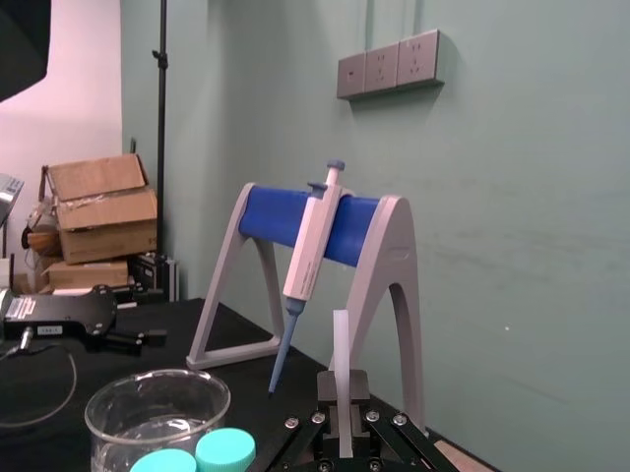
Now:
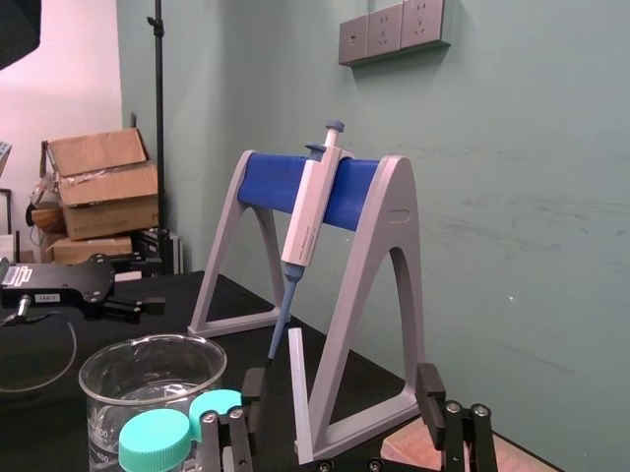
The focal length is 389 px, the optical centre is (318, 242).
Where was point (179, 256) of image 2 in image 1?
[175, 280]
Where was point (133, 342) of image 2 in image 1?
[137, 377]
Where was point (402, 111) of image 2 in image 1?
[398, 144]
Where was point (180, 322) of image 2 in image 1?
[180, 353]
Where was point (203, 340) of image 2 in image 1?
[207, 376]
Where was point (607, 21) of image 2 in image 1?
[591, 66]
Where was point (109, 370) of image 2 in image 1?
[113, 406]
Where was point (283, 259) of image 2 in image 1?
[285, 293]
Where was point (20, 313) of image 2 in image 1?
[22, 346]
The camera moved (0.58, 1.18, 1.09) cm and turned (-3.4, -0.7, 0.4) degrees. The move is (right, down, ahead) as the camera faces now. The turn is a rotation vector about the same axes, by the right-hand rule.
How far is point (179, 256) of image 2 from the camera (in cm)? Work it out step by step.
In image 1: (175, 280)
Lens distortion: small
Without the rotation = (175, 280) rotated by (3.4, 0.7, -0.4) degrees = (181, 258)
Disparity in x = 181 − 179 = 2 px, too small to triangulate
Depth by eye ≈ 173.6 cm
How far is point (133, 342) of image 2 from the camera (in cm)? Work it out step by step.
In image 1: (137, 377)
Lens distortion: small
Without the rotation = (137, 377) rotated by (3.4, 0.7, -0.4) degrees = (147, 352)
Disparity in x = 147 − 133 = 14 px
Pixels from centre = 147 − 318 = -171 px
Depth = (focal length × move right − pixels from centre × move ahead) / disparity = (389 × 0.58 − (-171) × 1.09) / 14 = (225.62 − (-186.39)) / 14 = 412.01 / 14 = 29.4 cm
